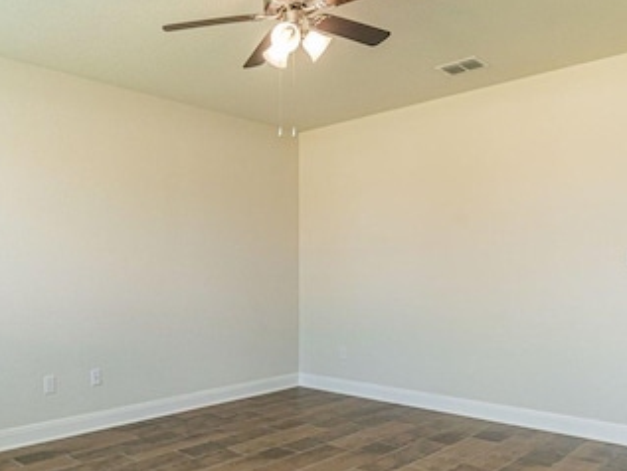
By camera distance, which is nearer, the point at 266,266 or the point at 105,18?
the point at 105,18

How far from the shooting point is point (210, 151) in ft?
16.9

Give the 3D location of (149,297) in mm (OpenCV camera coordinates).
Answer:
(-1352, 509, 4499)

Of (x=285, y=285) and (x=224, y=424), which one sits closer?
(x=224, y=424)

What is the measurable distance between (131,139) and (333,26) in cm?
225

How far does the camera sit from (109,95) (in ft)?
14.2

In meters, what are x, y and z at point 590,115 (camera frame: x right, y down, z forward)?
(1.88, -0.82, 4.55)

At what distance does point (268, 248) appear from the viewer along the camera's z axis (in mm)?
5679

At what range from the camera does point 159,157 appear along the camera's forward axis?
15.3ft

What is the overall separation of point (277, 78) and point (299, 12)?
171cm

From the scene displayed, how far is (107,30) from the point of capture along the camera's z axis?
337 centimetres

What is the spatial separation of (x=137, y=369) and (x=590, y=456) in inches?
125

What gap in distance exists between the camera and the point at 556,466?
3.76m

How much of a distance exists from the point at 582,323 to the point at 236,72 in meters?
3.08

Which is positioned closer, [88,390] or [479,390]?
[88,390]

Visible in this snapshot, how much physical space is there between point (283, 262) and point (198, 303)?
1215mm

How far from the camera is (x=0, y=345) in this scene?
3.51m

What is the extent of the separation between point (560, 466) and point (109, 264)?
3.31 metres

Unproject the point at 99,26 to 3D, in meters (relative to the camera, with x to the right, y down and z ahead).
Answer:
(-1.28, -1.24, 3.31)

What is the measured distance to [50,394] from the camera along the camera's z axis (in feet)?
12.3

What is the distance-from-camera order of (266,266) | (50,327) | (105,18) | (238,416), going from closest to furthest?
(105,18)
(50,327)
(238,416)
(266,266)

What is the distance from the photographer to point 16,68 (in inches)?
146

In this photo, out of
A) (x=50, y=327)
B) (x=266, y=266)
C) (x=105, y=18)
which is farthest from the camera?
(x=266, y=266)
